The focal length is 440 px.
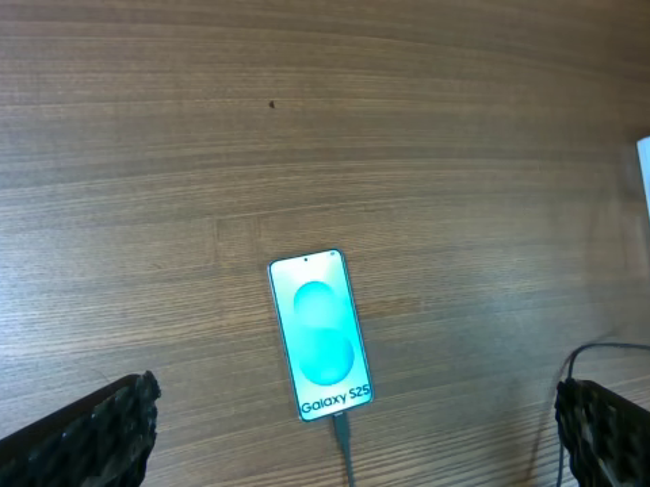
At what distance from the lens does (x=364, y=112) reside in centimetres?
44.7

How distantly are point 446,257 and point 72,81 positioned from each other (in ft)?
1.225

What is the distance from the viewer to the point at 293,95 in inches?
16.98

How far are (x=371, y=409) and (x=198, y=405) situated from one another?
0.153m

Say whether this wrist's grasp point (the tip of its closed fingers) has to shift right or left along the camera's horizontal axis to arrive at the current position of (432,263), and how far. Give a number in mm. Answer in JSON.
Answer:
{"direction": "right", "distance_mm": 103}

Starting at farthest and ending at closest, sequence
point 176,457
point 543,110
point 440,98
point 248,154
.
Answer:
point 543,110 > point 440,98 > point 248,154 > point 176,457

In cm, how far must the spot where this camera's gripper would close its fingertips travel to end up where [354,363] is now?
31.6

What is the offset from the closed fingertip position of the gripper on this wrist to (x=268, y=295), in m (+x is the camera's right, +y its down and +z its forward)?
(-0.057, 0.013, 0.305)

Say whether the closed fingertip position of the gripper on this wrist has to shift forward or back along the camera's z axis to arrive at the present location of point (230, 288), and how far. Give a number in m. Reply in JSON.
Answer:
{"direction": "forward", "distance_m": 0.298}

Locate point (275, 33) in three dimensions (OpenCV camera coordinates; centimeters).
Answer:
(-4.7, -20.7, 43.6)

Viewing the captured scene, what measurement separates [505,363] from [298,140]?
31.3cm

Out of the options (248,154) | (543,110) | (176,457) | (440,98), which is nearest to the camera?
(176,457)

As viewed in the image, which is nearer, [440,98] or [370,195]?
[370,195]

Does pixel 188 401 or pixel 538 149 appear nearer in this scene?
pixel 188 401

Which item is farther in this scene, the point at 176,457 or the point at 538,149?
the point at 538,149

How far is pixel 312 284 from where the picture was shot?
15.85 inches

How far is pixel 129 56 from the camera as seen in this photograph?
400 mm

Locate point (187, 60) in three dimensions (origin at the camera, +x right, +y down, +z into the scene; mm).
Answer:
(-124, -167, 412)

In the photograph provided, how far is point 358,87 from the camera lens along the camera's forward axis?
45.0cm

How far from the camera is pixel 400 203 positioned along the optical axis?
17.42 inches

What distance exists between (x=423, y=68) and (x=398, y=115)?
0.066 m

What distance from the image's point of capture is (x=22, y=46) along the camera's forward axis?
38.1 centimetres

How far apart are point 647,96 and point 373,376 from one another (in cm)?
52.9

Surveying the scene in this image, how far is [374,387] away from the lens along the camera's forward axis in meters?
0.410

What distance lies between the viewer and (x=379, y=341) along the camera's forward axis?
41.8 cm

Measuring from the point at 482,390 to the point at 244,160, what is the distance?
32.7cm

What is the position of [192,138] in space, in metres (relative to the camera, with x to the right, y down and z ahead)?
(-0.116, -0.093, 0.403)
